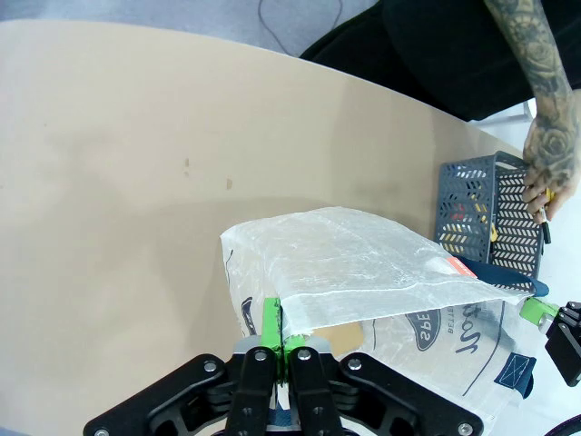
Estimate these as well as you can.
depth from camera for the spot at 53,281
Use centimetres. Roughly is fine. 23
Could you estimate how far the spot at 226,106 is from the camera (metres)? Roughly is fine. 0.29
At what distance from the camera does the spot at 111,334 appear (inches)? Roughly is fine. 10
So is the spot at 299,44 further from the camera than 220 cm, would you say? Nope.
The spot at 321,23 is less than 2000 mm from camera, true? Yep.
